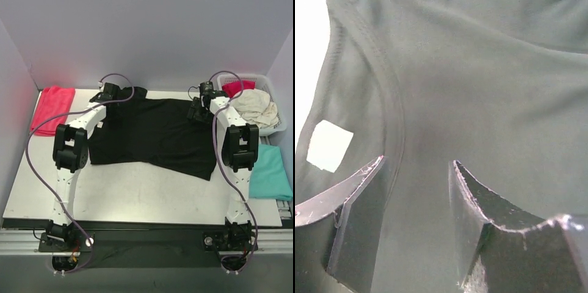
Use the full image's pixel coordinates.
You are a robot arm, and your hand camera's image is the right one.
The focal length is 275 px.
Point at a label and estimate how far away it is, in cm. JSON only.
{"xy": [329, 144], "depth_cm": 21.9}
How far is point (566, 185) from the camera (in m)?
0.24
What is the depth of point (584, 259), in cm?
3.0
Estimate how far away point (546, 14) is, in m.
0.23
